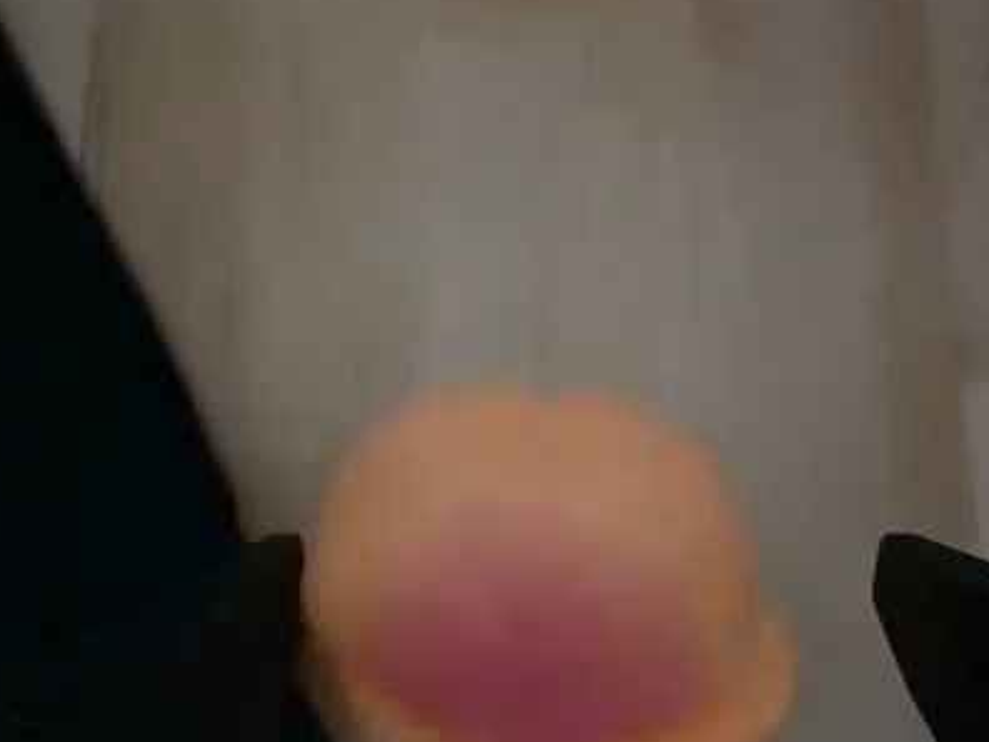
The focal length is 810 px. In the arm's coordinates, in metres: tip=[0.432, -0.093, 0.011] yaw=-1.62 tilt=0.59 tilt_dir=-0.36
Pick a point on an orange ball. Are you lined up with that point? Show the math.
Orange ball: at (555, 645)
Going straight down, the gripper lands at: (571, 584)
Offset right in the image ≈ -0.010 m
Offset up in the image ≈ -0.007 m
Image right, in the arm's axes = (cos(yaw), sin(yaw)) = (cos(-1.62), sin(-1.62)) = (-0.049, -0.999)
Image up, in the arm's axes = (-sin(yaw), cos(yaw)) = (0.999, -0.049)
Move = offset right × image right + offset up × image up = -0.010 × (-0.049, -0.999) + (-0.007) × (0.999, -0.049) = (-0.007, 0.010) m
Goal = tip + move = (0.432, -0.093) + (-0.007, 0.010) = (0.425, -0.083) m
Length of the move = √((-0.007)² + 0.010²) = 0.012 m
Lined up (within 0.02 m)? 0.012 < 0.02, so yes
